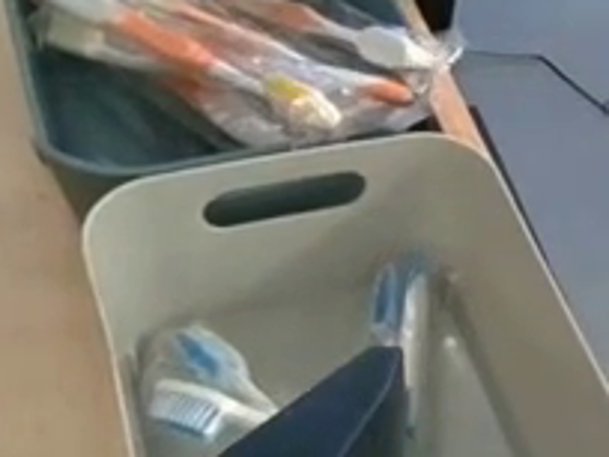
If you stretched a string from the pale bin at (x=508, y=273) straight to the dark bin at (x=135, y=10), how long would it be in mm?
188 mm
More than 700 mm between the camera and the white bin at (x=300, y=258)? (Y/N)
N
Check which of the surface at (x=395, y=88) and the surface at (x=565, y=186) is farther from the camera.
the surface at (x=565, y=186)
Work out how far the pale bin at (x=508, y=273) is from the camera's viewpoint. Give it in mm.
331 mm
